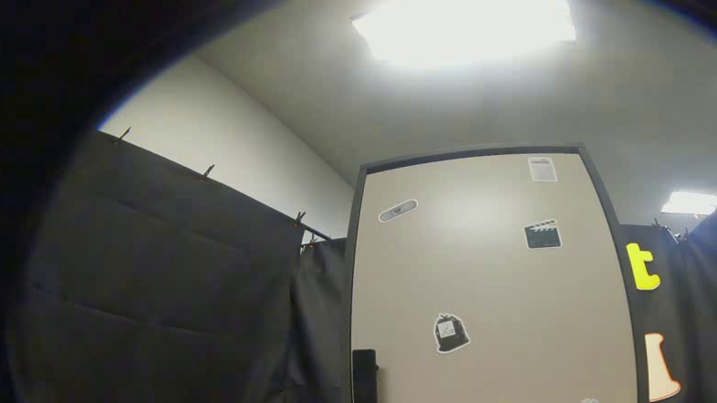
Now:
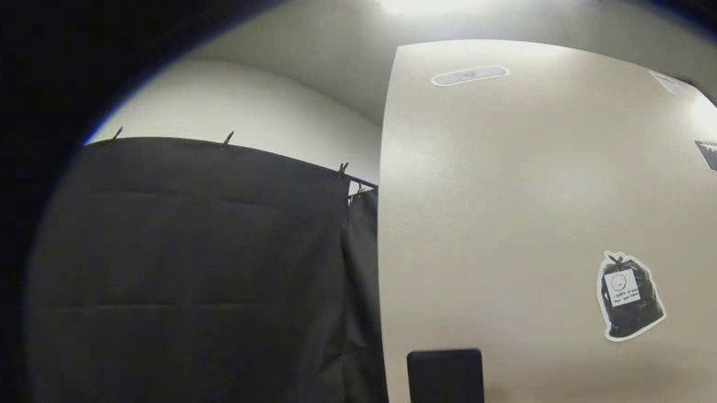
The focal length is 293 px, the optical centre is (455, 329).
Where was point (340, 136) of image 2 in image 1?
[303, 182]
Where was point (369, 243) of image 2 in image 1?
[313, 289]
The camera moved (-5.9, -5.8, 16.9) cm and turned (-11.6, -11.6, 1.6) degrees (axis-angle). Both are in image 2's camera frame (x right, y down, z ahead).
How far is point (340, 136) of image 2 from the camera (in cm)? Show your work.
Match in image 1: (303, 182)
Lens distortion: too large to triangulate
Estimated depth ~ 164.9 cm
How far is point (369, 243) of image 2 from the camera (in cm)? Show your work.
Match in image 1: (313, 289)
Lens distortion: too large to triangulate
Estimated depth ~ 61.0 cm
